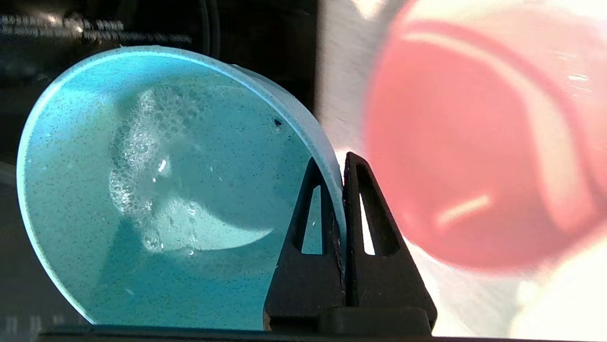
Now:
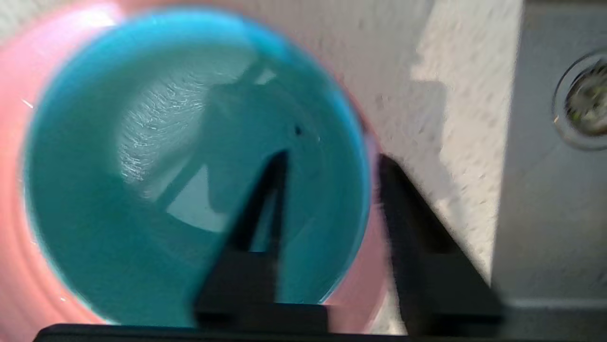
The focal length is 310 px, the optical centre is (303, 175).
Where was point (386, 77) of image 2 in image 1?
out of view
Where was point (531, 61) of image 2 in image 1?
out of view
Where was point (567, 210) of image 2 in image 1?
out of view
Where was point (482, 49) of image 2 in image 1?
out of view
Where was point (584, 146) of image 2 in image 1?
out of view
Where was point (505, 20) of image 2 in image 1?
out of view
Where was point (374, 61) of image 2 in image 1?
out of view
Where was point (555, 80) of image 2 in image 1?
out of view
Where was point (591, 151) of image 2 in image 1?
out of view
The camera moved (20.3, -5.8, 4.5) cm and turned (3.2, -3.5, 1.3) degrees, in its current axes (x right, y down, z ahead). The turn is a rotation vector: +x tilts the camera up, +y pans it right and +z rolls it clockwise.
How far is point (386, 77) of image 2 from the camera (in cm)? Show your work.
In image 1: out of view, so can't triangulate
Depth by eye ~ 15.2 cm
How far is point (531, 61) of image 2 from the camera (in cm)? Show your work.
In image 1: out of view, so can't triangulate
Depth by eye ~ 36.1 cm
